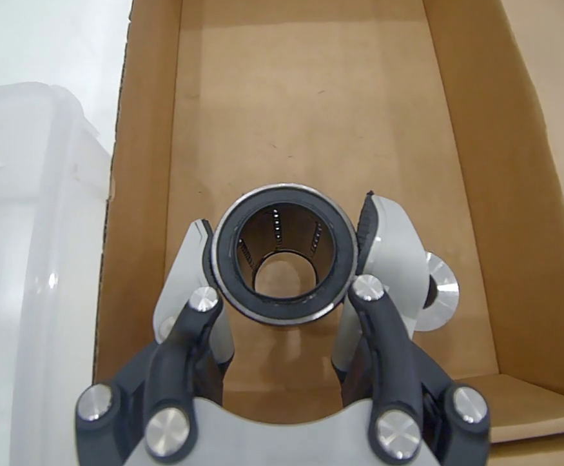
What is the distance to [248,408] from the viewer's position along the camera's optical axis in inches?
6.77

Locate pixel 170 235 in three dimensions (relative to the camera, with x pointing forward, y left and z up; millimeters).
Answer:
(204, 74, -2)

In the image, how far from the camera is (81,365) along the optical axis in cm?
12.0

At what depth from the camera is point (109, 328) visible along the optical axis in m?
0.14

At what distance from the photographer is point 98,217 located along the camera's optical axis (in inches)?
5.48

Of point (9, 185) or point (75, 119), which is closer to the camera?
point (75, 119)

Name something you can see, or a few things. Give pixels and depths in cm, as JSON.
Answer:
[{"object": "small silver disc", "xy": [439, 293], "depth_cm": 13.9}]

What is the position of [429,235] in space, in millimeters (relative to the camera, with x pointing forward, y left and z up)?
(197, -96, -2)

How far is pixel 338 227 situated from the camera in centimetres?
11.1

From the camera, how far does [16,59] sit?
0.25 meters

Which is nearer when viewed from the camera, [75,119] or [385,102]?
[75,119]

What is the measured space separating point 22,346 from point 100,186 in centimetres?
7.3

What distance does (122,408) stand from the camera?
0.07 m

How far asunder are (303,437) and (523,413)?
125mm

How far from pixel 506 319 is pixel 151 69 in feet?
0.86

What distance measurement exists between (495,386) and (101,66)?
1.144 ft

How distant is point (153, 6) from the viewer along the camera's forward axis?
0.19 m

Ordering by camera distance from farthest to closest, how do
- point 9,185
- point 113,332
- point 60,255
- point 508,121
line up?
point 9,185
point 508,121
point 113,332
point 60,255
